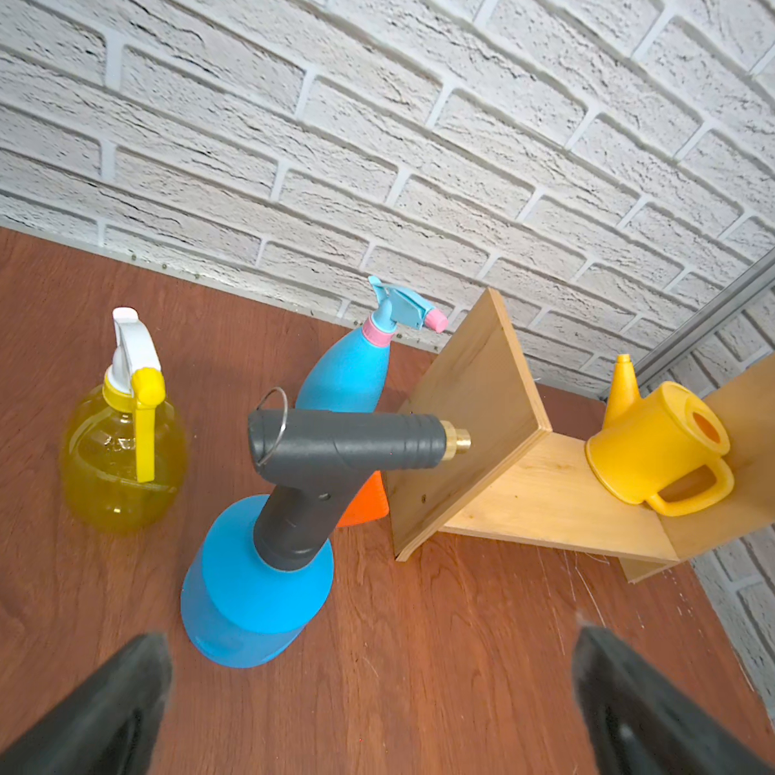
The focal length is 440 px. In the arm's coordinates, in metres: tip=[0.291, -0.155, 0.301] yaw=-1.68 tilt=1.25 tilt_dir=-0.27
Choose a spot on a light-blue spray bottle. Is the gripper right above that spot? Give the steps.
Light-blue spray bottle: pixel (343, 385)
Where the gripper would land: (185, 770)
Gap right in the image ≈ 0.063 m
Gap up in the image ≈ 0.280 m
Image right, in the arm's axes = (cos(yaw), sin(yaw)) = (cos(-1.68), sin(-1.68)) = (-0.109, -0.994)
Image up, in the arm's axes = (-sin(yaw), cos(yaw)) = (0.994, -0.109)
Move = gap right · image right + gap up · image up = 0.063 · (-0.109, -0.994) + 0.280 · (0.994, -0.109) = (0.271, -0.093) m
Target = tip + move = (0.291, -0.155) + (0.271, -0.093) = (0.562, -0.248) m
Distance to move = √(0.271² + (-0.093)²) = 0.287 m
Lined up (within 0.02 m)? 0.287 ≥ 0.02, so no
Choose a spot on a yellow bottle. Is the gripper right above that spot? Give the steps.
Yellow bottle: pixel (111, 453)
Where the gripper would land: (185, 770)
Gap right in the image ≈ -0.103 m
Gap up in the image ≈ 0.149 m
Image right, in the arm's axes = (cos(yaw), sin(yaw)) = (cos(-1.68), sin(-1.68)) = (-0.109, -0.994)
Image up, in the arm's axes = (-sin(yaw), cos(yaw)) = (0.994, -0.109)
Move = gap right · image right + gap up · image up = -0.103 · (-0.109, -0.994) + 0.149 · (0.994, -0.109) = (0.159, 0.086) m
Target = tip + move = (0.291, -0.155) + (0.159, 0.086) = (0.450, -0.069) m
Distance to move = √(0.159² + 0.086²) = 0.181 m
Lined up (within 0.02 m)? 0.181 ≥ 0.02, so no
